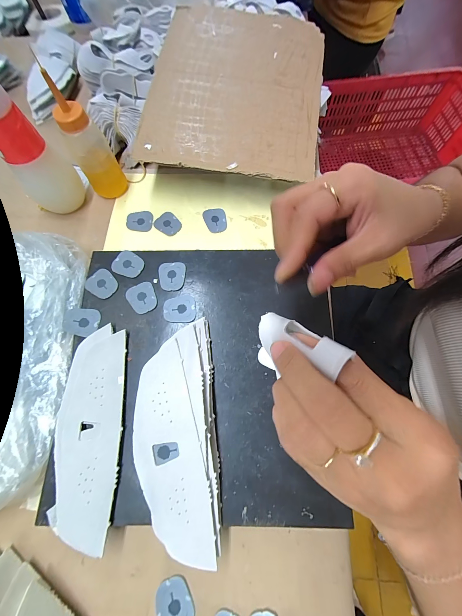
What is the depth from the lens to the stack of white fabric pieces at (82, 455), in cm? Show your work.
Edge pixels: (107, 324), (85, 555)
Physical size parallel to the image plane ≈ 24.0 cm
Apparent size = √((107 - 85)² + (555 - 324)²) = 232 px
Focal length ≈ 240 px
Depth = focal length × physical size / apparent size = 240 × 24.0 / 232 = 24.8 cm
